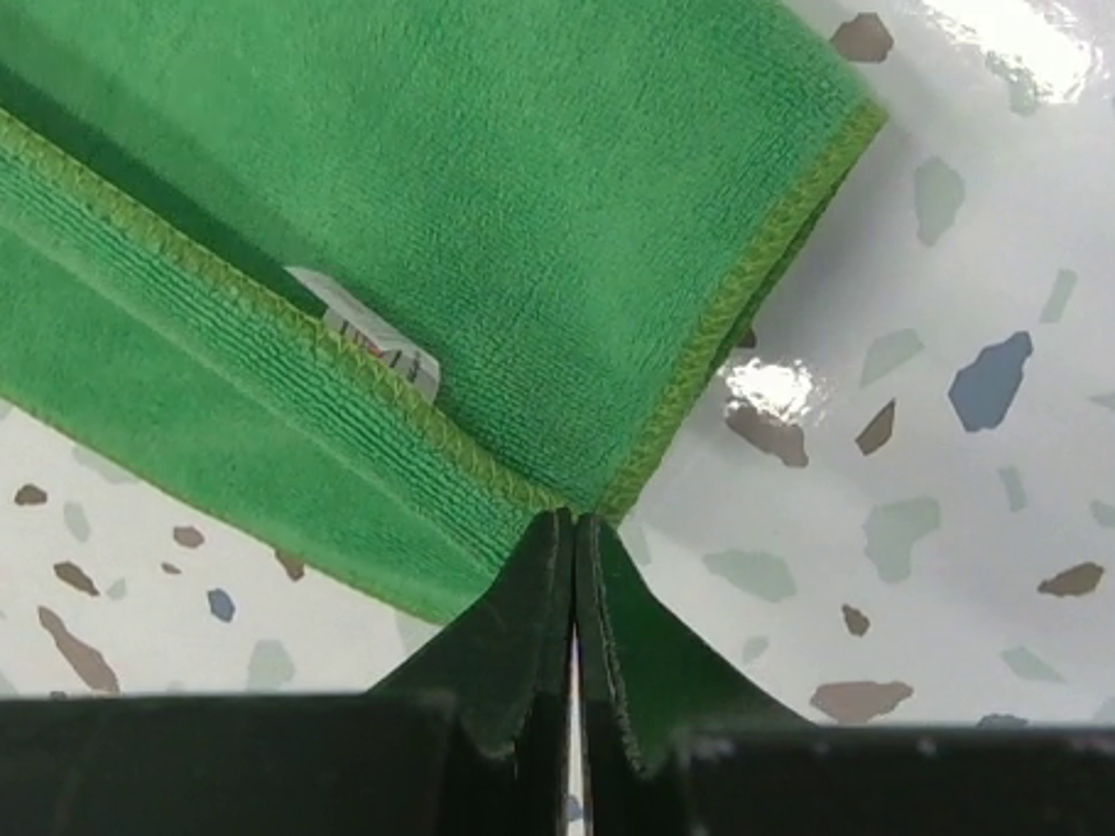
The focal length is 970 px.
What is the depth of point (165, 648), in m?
0.259
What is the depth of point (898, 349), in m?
0.189
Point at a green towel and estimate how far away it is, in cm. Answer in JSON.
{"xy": [126, 69], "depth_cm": 17.8}
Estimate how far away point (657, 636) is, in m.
0.096
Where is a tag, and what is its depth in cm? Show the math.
Pixel: (349, 315)
Edge pixels: (290, 273), (438, 386)
Apparent span = √((438 − 290)² + (386 − 273)²) = 186 px
Real span ≈ 3.5 cm
Distance from the camera = focal length × real span / apparent span = 970 × 3.5 / 186 = 18.3 cm
